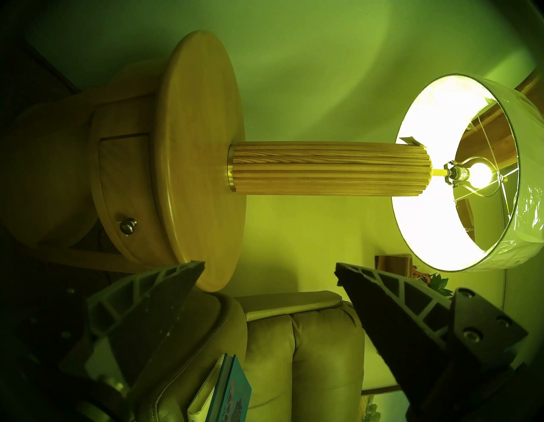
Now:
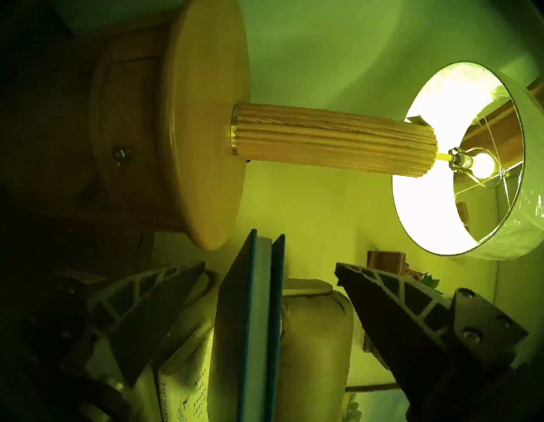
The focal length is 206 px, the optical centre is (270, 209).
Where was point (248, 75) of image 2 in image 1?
[240, 108]
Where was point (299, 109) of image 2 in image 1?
[291, 144]
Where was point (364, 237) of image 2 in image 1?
[370, 242]
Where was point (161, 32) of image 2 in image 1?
[146, 104]
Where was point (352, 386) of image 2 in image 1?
[370, 389]
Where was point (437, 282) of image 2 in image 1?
[446, 281]
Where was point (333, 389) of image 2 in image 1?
[349, 396]
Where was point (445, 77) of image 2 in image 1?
[436, 89]
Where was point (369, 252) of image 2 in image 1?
[376, 257]
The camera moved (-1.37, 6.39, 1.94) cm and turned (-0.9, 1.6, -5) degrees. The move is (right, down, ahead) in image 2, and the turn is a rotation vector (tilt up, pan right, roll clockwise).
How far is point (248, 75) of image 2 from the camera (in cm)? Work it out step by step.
In image 1: (240, 108)
Lens distortion: too large to triangulate
Depth ≈ 49.9 cm
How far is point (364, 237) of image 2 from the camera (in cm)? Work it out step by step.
In image 1: (370, 242)
Lens distortion: small
Without the rotation = (370, 242) rotated by (0.9, -1.6, 5) degrees = (360, 246)
Parallax in y = 246 - 237 = 9 px, too small to triangulate
Depth ≈ 123.5 cm
